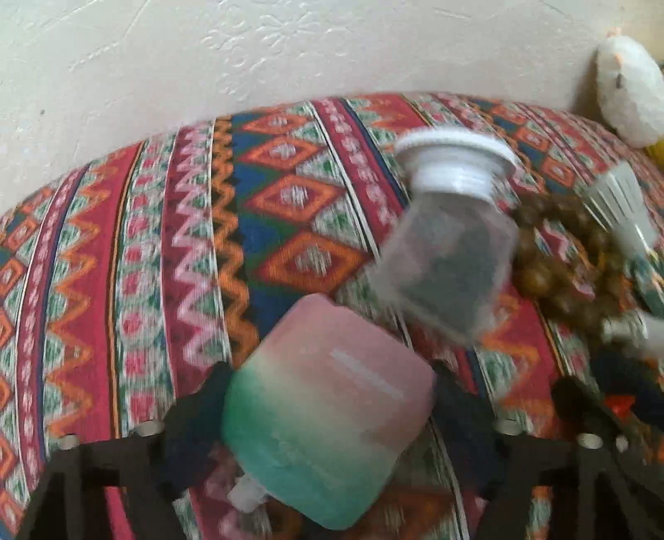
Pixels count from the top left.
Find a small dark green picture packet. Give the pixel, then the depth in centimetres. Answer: I don't see any small dark green picture packet in this image.
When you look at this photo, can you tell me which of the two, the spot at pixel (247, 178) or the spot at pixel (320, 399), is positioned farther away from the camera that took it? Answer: the spot at pixel (247, 178)
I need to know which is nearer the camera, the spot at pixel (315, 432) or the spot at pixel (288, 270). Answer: the spot at pixel (315, 432)
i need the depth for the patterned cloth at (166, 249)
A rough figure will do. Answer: 15cm
